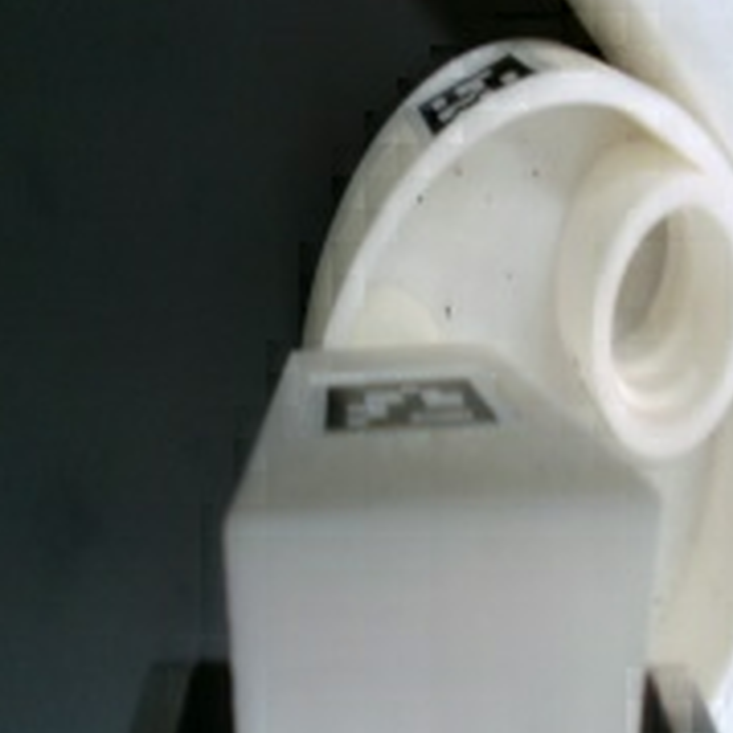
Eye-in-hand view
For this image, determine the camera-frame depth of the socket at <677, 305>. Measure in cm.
14.4
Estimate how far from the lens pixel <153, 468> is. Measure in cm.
15.0
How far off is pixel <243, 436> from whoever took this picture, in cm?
15.2
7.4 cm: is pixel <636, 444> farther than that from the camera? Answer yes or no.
yes
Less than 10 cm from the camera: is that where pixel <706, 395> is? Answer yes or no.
no
